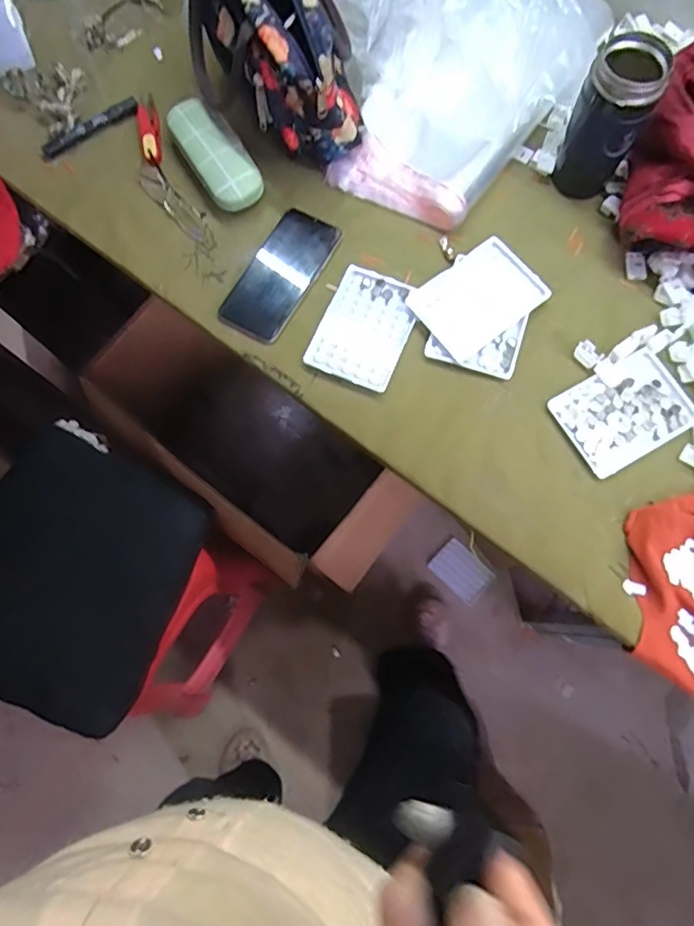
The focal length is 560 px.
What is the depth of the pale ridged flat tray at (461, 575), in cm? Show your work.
Edge pixels: (438, 549), (484, 590)
True span parallel to the image plane ≈ 13.9 cm
Span in pixels = √((484 - 438)² + (590 - 549)²) = 62 px
Depth = focal length × true span / span in pixels = 560 × 13.9 / 62 = 125.5 cm
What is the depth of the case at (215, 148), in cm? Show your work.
Edge pixels: (179, 101), (250, 207)
True span parallel to the image plane ≈ 14.8 cm
Span in pixels = √((250 - 179)² + (207 - 101)²) = 128 px
Depth = focal length × true span / span in pixels = 560 × 14.8 / 128 = 64.8 cm
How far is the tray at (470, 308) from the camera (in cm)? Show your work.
Edge pixels: (430, 334), (525, 264)
True span parallel to the image plane ≈ 12.8 cm
Span in pixels = √((525 - 430)² + (334 - 264)²) = 118 px
Depth = focal length × true span / span in pixels = 560 × 12.8 / 118 = 60.7 cm
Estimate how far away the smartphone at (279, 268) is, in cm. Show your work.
Edge pixels: (318, 219), (242, 333)
True span parallel to the image plane ≈ 15.4 cm
Span in pixels = √((318 - 242)² + (333 - 219)²) = 137 px
Depth = focal length × true span / span in pixels = 560 × 15.4 / 137 = 62.9 cm
